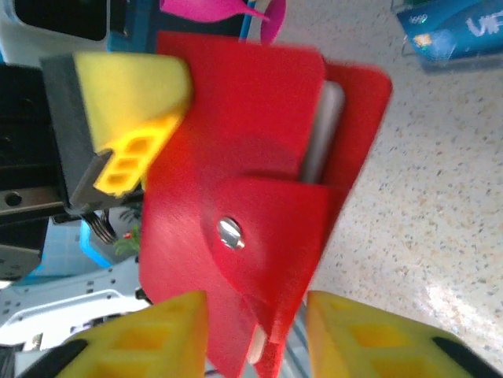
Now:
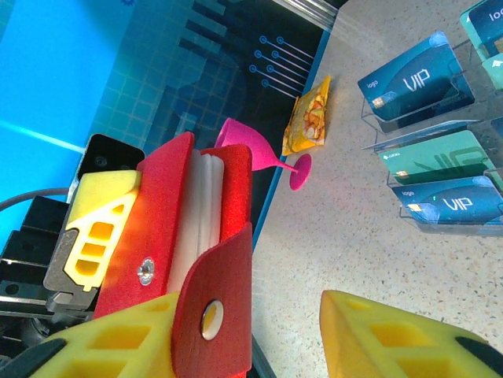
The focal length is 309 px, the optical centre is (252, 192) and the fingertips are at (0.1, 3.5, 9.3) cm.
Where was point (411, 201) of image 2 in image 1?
[420, 30]
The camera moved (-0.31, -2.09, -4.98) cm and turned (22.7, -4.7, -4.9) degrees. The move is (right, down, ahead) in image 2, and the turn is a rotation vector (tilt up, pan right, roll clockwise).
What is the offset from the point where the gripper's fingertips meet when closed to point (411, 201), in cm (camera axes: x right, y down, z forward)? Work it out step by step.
Same point in image 1: (420, 30)
Lens distortion: small
Corrected for the turn = (420, 30) rotated by (-22.7, 4.7, 4.9) degrees = (442, 176)
Parallax in x = 442 - 411 = 31 px
Pixels from centre = 442 - 252 = 190 px
Depth = (focal length × move right - pixels from centre × move ahead) / parallax = (309 × (-0.31) - 190 × (-4.98)) / 31 = (-95.79 - (-946.2)) / 31 = 850.41 / 31 = 27.4 cm
Right of the camera = (x - centre x) × depth / focal length = (411 - 252) × 27.4 / 309 = 14.1 cm
Down from the camera = (y - centre y) × depth / focal length = (201 - 192) × 27.4 / 309 = 0.8 cm
Offset = (right, down, depth) - fingertips = (14.1, 0.8, 27.4) - (0.1, 3.5, 9.3) = (14.0, -2.7, 18.1) cm
Between the fingers? no
